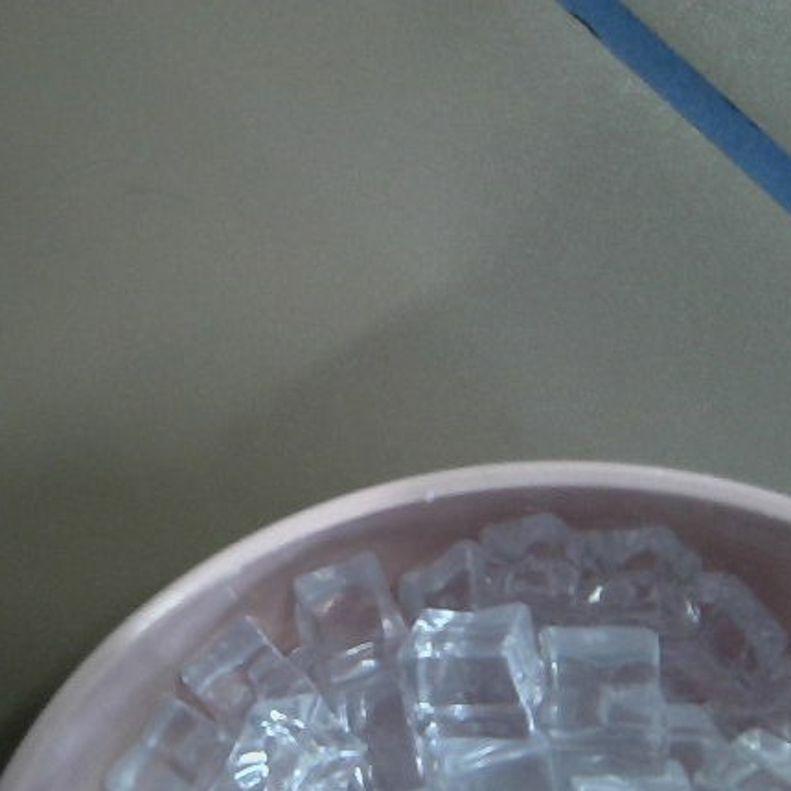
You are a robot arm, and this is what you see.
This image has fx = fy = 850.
- width across the ice located at (x=470, y=666): 28 millimetres
- lens-to-ice located at (x=470, y=666) distance: 173 millimetres
